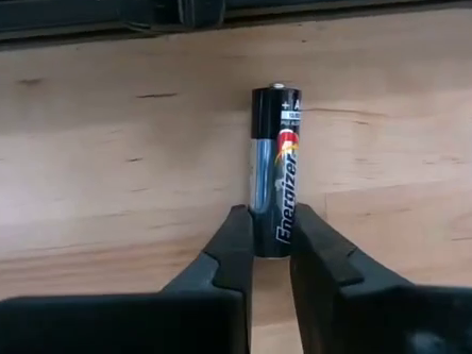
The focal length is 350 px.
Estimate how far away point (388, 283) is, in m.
0.06
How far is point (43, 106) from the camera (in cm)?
9.8
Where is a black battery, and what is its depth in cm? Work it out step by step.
Pixel: (275, 163)
Endpoints: (271, 256), (277, 84)
Apparent size = sqrt((277 - 271)^2 + (256 - 84)^2) = 172 px
True size ≈ 4.7 cm
Distance from the camera = focal length * true size / apparent size = 350 * 4.7 / 172 = 9.6 cm
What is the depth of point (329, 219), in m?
0.11
